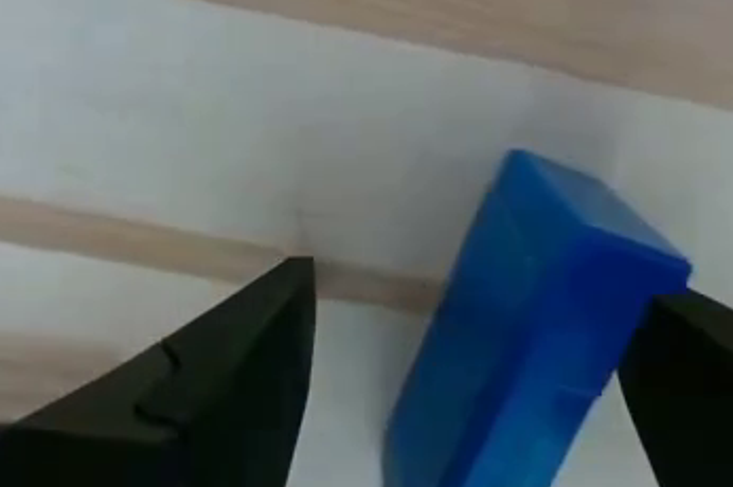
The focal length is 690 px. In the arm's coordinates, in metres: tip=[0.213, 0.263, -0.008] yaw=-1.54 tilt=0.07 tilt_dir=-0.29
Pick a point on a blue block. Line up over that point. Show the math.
Blue block: pixel (537, 339)
Going straight down, the gripper lands at: (465, 286)
Error right in the image ≈ 0.006 m
Error up in the image ≈ 0.004 m
Image right, in the arm's axes = (cos(yaw), sin(yaw)) = (cos(-1.54), sin(-1.54)) = (0.031, -1.000)
Image up, in the arm's axes = (-sin(yaw), cos(yaw)) = (1.000, 0.031)
Move = error right × image right + error up × image up = 0.006 × (0.031, -1.000) + 0.004 × (1.000, 0.031) = (0.004, -0.006) m
Target = tip + move = (0.213, 0.263) + (0.004, -0.006) = (0.217, 0.257) m
Length of the move = √(0.004² + (-0.006)²) = 0.007 m
Already lined up (within 0.02 m)? 0.007 < 0.02, so yes
